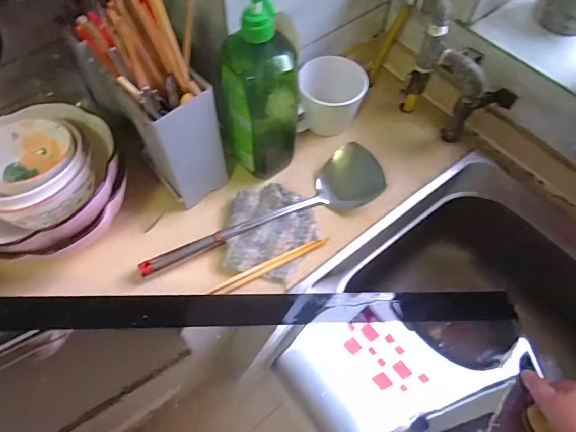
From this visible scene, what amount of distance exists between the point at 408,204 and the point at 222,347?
5.173 feet

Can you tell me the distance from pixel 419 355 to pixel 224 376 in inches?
41.42

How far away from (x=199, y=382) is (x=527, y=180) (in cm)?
170.6

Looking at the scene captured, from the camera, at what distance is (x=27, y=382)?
948mm

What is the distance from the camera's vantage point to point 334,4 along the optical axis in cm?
57.8

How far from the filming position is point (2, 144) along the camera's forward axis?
491 mm

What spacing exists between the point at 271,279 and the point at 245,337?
1.533 m

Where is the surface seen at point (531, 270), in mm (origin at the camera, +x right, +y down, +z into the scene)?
(364, 81, 610)

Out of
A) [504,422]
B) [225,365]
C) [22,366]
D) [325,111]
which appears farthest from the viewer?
[225,365]

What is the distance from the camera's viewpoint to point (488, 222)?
0.651 m

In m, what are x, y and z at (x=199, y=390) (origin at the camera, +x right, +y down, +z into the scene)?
(-0.425, 0.835, 1.866)

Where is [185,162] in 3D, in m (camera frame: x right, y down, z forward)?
(-0.131, -0.068, 0.494)

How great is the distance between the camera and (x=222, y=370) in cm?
193.0

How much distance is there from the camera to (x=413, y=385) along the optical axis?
1345 mm

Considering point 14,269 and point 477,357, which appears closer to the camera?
point 14,269

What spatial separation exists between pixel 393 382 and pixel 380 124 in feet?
3.490

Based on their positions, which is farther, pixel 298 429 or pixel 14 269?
pixel 298 429

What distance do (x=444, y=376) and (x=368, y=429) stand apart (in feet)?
2.404

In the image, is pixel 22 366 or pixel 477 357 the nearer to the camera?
pixel 477 357

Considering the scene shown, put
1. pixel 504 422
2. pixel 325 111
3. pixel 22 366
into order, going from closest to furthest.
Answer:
1. pixel 504 422
2. pixel 325 111
3. pixel 22 366

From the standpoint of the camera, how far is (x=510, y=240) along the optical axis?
0.628m

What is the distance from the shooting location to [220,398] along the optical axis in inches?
75.66

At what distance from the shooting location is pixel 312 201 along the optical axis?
1.900 ft
